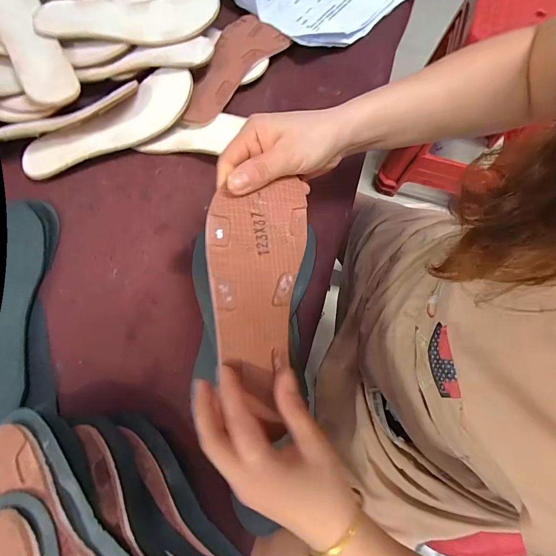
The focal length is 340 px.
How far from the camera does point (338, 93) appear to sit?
0.48 meters

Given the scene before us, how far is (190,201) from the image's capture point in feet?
1.39

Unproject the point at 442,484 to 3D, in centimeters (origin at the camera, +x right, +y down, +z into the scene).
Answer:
(18.0, 22.7, 37.1)

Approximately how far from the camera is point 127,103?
431 mm

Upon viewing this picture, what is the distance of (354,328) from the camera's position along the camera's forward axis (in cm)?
49.1

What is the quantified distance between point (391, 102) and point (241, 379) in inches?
10.51

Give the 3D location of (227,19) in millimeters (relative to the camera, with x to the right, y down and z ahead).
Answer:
(-74, -378, 495)

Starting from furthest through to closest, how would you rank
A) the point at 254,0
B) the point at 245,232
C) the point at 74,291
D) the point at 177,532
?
the point at 254,0 > the point at 74,291 > the point at 177,532 > the point at 245,232

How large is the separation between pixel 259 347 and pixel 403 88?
25.7cm

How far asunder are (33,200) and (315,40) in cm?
41.9

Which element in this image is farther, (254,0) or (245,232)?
(254,0)

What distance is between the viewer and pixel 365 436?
0.42 m

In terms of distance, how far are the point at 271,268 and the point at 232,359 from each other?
8.0 cm

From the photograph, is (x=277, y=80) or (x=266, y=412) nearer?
(x=266, y=412)

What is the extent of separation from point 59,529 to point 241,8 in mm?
644

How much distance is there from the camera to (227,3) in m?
0.49

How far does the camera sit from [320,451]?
24.5 cm

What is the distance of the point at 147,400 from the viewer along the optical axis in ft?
1.17

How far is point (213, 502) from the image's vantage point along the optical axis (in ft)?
1.07

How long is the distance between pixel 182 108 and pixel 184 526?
454mm

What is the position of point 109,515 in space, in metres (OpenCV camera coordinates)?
(-0.145, 0.204, 0.291)

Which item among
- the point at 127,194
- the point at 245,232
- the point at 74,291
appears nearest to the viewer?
the point at 245,232

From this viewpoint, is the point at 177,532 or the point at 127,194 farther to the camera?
the point at 127,194
